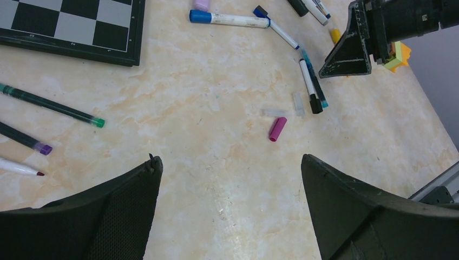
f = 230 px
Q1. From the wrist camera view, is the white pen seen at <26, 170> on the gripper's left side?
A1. yep

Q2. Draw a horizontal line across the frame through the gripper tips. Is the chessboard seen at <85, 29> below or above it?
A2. The chessboard seen at <85, 29> appears above the gripper tips in the frame.

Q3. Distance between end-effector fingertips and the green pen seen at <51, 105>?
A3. My estimate: 21.1 centimetres.

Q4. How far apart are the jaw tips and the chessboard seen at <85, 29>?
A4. About 24.4 centimetres.

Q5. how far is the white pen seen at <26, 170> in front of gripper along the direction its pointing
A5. I'd say 2.7 centimetres.

